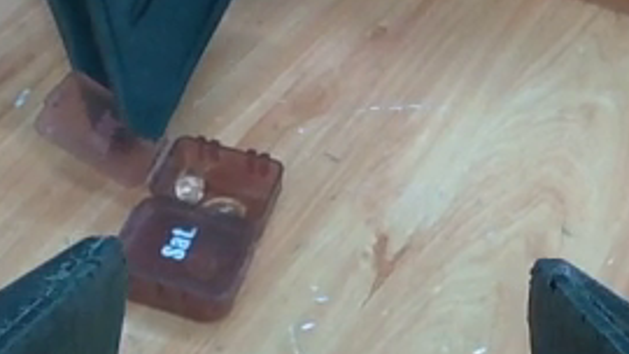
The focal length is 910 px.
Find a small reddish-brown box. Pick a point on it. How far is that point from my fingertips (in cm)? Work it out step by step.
Where the fingertips would meet: pixel (324, 268), depth ≈ 14.9 cm
Small reddish-brown box: pixel (78, 122), depth ≈ 28.7 cm
Ahead = object depth - fingertip depth = 28.7 - 14.9 = 13.8 cm
Right of the fingertips ≈ -7.8 cm
Down from the fingertips ≈ -2.9 cm
Total distance = sqrt(ahead^2 + right^2 + down^2) = sqrt(13.8^2 + (-7.8)^2 + (-2.9)^2) = 16.1 cm
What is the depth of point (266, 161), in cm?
30.2
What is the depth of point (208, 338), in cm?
28.3
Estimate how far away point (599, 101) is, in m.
0.361
